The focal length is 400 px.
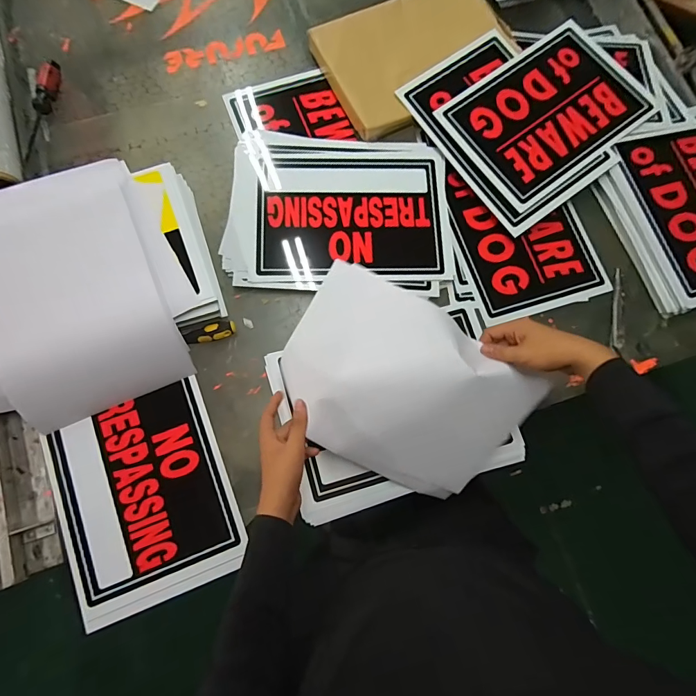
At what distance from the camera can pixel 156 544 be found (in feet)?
1.92

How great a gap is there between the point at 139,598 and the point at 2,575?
0.19 metres

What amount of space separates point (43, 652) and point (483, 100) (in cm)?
231.2

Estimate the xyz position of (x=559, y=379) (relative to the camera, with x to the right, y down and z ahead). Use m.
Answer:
(0.294, 0.044, 0.570)

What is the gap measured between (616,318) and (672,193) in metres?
0.27

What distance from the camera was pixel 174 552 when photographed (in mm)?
587

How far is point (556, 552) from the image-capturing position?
4.541 ft

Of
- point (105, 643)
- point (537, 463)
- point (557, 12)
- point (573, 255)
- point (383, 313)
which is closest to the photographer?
point (383, 313)

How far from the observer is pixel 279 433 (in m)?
0.54

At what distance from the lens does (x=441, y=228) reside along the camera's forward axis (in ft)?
2.40

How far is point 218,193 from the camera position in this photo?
2.406 ft

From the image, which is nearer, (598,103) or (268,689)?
(268,689)

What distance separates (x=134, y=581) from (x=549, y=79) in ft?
3.72

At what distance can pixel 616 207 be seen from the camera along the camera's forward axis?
75.4 cm

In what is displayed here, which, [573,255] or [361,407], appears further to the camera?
[573,255]

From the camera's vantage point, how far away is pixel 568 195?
768 mm

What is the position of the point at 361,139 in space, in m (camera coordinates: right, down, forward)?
(0.024, -0.407, 0.783)

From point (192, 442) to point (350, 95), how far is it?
69.2 cm

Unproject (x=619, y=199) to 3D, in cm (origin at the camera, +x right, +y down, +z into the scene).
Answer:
(49.5, -27.1, 75.3)

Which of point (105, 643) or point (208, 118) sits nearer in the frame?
point (208, 118)

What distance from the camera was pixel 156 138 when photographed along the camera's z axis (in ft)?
2.48

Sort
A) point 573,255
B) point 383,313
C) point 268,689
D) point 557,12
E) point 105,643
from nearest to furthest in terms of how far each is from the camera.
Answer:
1. point 268,689
2. point 383,313
3. point 573,255
4. point 557,12
5. point 105,643

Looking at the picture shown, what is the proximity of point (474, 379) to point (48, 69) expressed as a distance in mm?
946
